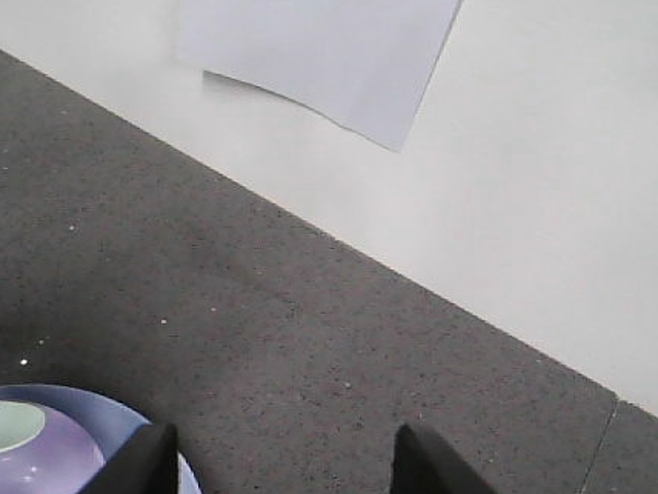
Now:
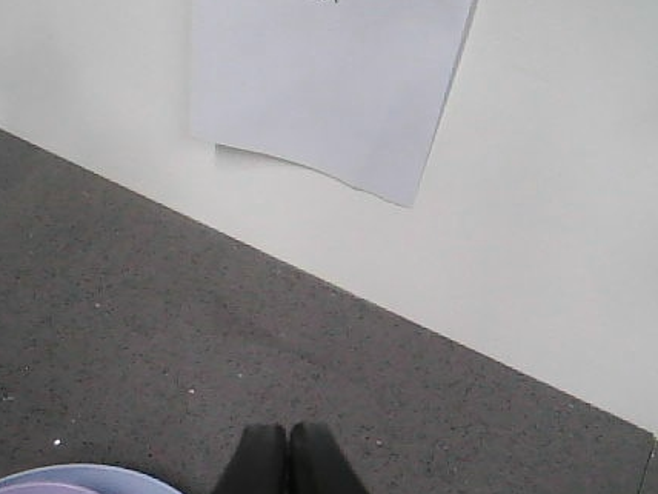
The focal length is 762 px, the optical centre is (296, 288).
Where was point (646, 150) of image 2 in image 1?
[642, 108]
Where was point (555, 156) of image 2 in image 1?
[550, 108]
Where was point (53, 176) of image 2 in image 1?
[31, 91]
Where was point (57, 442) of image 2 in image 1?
[24, 362]
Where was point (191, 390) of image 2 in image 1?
[163, 320]
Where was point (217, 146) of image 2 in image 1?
[204, 73]
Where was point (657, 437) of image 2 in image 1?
[620, 398]
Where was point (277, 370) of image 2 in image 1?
[251, 306]
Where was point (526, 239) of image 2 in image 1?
[512, 191]
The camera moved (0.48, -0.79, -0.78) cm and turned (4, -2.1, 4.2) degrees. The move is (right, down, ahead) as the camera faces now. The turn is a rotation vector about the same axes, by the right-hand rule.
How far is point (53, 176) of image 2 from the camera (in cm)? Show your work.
Match in image 1: (31, 91)
Lens distortion: small
With the camera's turn undone = (31, 91) rotated by (-4, 2.1, -4.2) degrees = (54, 167)
Shift in y = 167 − 176 = -9 px, too small to triangulate
Estimated depth ≈ 79.4 cm
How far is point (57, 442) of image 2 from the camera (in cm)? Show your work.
Match in image 1: (24, 362)
Lens distortion: small
With the camera's turn undone = (24, 362) rotated by (-4, 2.1, -4.2) degrees = (61, 434)
Shift in y = 434 − 442 = -8 px, too small to triangulate
Estimated depth ≈ 55.1 cm
